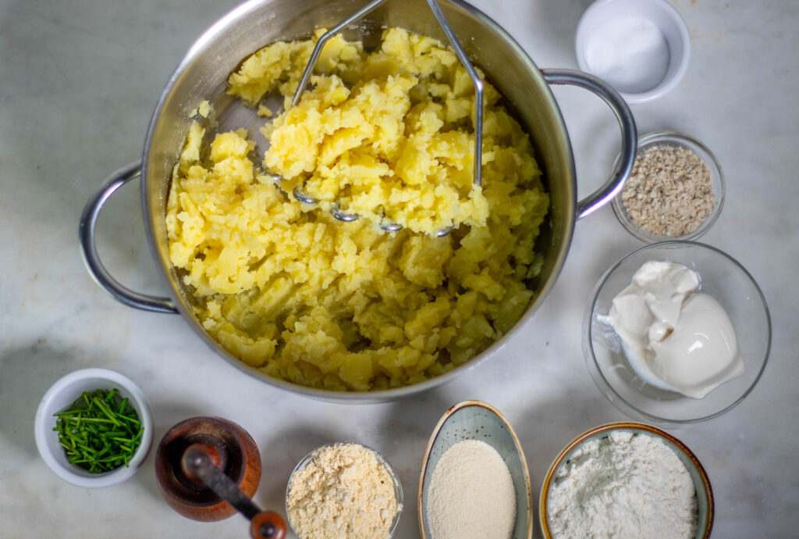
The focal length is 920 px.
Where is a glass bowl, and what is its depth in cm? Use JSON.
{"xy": [711, 283], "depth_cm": 61.2}
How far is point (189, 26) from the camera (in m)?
0.631
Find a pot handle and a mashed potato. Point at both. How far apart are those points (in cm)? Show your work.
Pot handle: at (95, 257), depth ≈ 51.2 cm
Mashed potato: at (358, 269), depth ≈ 57.1 cm
Gap across the image ≈ 14.4 cm
Depth gap = 57.1 - 51.2 = 5.9 cm
Straight-line distance = √(gap across the image² + depth gap²) = √(14.4² + 5.9²) = 15.6 cm
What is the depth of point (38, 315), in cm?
61.2
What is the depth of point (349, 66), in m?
0.611
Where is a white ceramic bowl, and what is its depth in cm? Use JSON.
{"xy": [68, 398], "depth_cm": 57.5}
